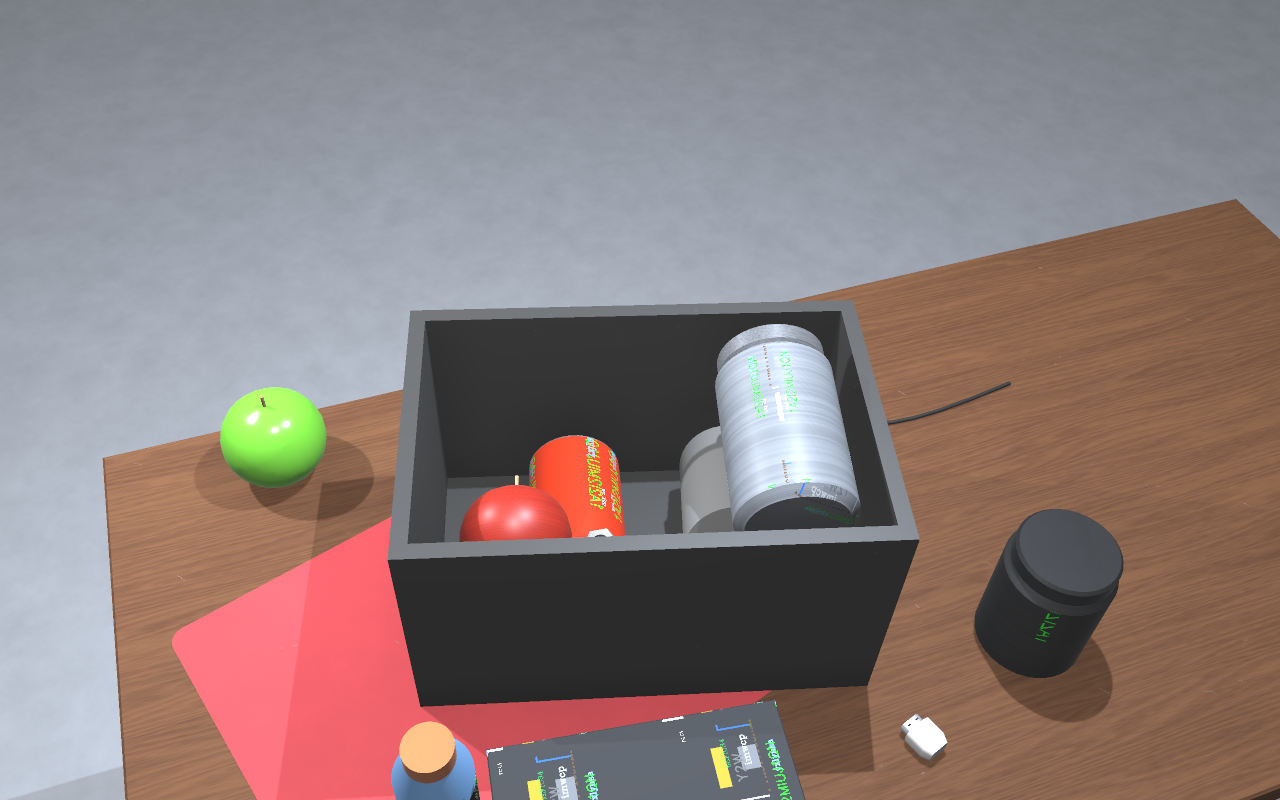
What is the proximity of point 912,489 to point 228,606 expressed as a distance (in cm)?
51.3

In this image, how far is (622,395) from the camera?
0.840 meters

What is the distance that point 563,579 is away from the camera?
0.671 meters

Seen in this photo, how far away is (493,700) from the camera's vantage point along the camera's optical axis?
77.1cm

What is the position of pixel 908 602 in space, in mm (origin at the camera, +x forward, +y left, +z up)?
(838, -193, -145)

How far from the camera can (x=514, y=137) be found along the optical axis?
2.355 metres

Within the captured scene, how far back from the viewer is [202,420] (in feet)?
5.992

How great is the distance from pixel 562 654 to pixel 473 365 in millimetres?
209

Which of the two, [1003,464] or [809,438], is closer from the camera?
[809,438]

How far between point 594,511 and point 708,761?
192 mm

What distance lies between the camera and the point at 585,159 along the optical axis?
2.313 m

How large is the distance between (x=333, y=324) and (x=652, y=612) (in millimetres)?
1403

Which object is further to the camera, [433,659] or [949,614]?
[949,614]

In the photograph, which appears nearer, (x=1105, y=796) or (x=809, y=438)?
(x=809, y=438)

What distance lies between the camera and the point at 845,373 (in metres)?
0.785

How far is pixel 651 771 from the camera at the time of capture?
64.8 cm

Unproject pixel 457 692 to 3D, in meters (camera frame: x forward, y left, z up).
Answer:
(0.760, 0.119, -0.190)
